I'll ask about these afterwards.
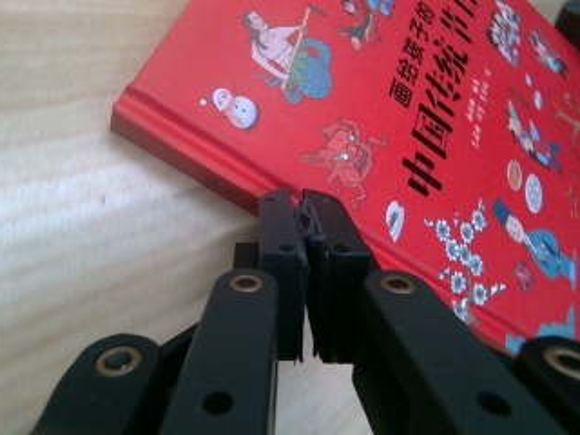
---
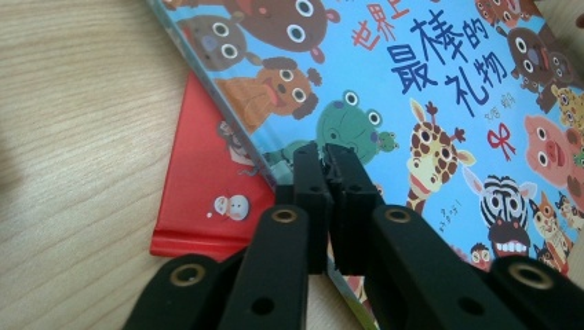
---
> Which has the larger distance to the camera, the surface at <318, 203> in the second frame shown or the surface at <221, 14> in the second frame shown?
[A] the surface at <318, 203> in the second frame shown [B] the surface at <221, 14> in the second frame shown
[B] the surface at <221, 14> in the second frame shown
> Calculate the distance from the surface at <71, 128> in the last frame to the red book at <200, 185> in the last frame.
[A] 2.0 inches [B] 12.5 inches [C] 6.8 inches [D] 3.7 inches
[A] 2.0 inches
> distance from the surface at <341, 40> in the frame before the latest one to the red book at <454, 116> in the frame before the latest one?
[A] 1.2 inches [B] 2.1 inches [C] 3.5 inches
[B] 2.1 inches
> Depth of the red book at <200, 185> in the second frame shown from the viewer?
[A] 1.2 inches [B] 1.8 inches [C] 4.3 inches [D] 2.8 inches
[C] 4.3 inches
